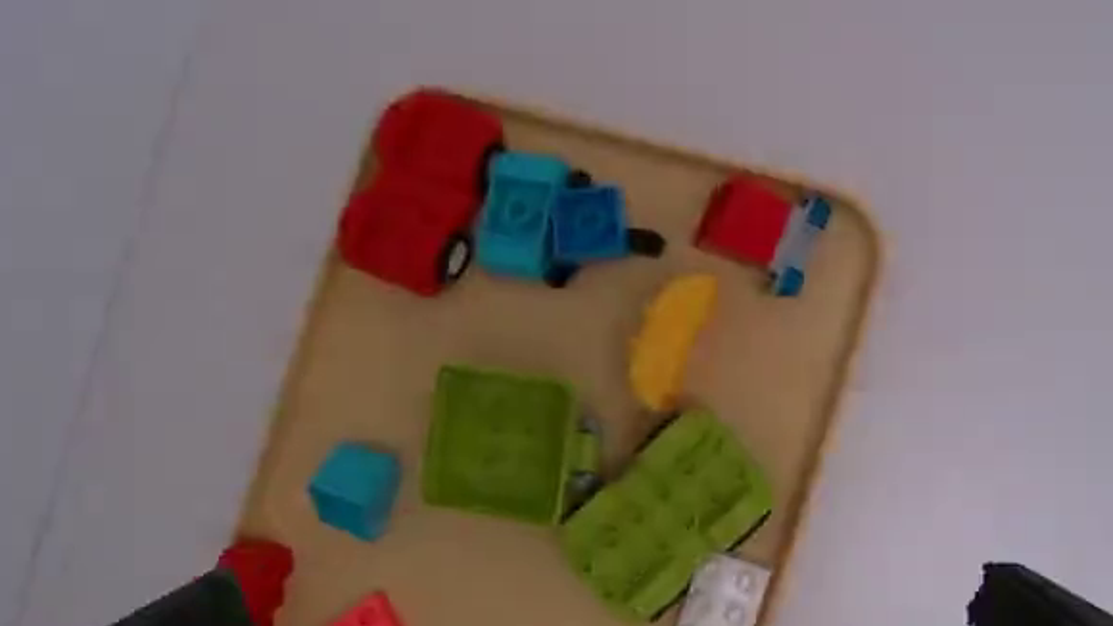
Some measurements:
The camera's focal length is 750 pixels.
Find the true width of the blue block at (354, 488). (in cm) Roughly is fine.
4 cm
